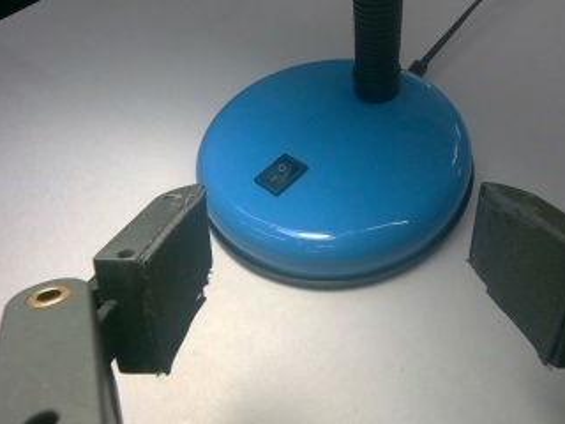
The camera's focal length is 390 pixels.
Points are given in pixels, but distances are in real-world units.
point <323, 30> to point <528, 257> straight line: 25.5cm
point <7, 60>/point <528, 257> closer to camera: Point <528, 257>
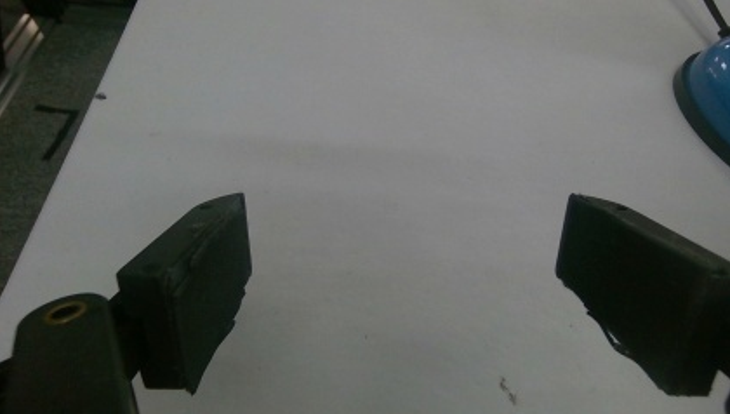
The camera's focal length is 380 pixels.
point <409, 77> to point <287, 362> straight line: 15.2cm
point <296, 153>/point <409, 77> closer to camera: Point <296, 153>
